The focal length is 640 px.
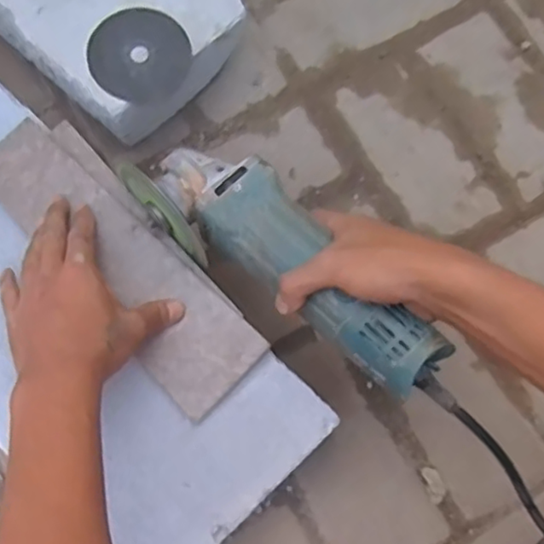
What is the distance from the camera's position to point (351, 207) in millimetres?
618

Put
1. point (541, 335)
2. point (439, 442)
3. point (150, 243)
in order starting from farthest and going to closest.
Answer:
point (439, 442)
point (150, 243)
point (541, 335)

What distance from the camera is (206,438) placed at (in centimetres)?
46.7

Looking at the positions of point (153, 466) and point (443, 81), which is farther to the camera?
point (443, 81)

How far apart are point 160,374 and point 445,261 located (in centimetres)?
21.8

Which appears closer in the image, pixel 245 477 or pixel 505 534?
pixel 245 477

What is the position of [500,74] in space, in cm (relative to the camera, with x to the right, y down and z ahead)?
(22.3, -19.1, 67.2)

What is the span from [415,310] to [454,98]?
30.9 centimetres

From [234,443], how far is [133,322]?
0.12 m

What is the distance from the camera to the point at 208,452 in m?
0.46

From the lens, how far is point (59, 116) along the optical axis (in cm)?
61.4

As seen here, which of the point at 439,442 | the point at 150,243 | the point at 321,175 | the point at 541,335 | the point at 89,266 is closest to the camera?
the point at 541,335

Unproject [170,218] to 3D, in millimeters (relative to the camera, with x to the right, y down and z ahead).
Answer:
(-77, -39, 480)

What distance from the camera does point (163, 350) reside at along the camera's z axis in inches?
18.79

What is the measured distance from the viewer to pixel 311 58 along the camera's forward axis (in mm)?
663

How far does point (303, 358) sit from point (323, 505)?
0.418 ft

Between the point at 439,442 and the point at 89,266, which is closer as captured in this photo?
the point at 89,266

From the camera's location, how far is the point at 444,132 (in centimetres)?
64.5

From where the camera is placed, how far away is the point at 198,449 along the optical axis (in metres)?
0.46

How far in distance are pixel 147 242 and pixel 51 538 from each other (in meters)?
0.26

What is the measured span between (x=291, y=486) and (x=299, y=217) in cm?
23.1

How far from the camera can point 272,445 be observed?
471 millimetres

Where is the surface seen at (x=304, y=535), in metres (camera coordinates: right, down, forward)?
(0.028, 0.220, 0.520)
